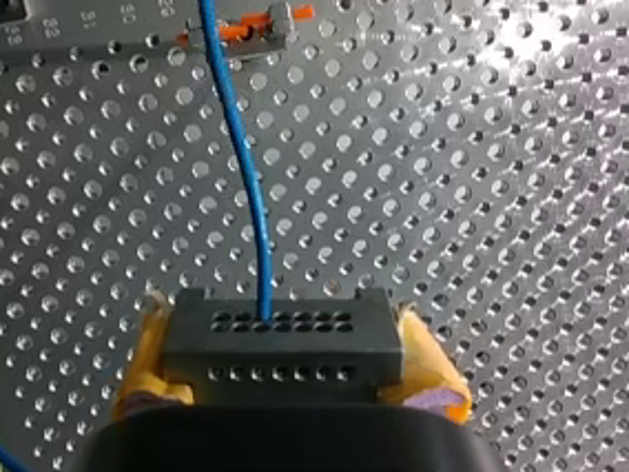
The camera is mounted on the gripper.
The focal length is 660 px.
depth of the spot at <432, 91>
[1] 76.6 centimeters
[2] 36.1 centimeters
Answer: 2
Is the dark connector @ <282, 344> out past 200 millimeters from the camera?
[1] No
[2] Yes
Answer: 1
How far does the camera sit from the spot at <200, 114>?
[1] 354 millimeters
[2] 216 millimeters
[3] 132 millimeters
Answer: 1
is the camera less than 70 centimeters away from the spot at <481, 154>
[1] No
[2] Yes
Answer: 2
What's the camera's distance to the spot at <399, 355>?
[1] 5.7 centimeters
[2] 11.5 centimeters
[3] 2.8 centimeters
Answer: 2
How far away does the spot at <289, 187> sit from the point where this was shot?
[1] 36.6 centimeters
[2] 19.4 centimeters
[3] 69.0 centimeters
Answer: 1
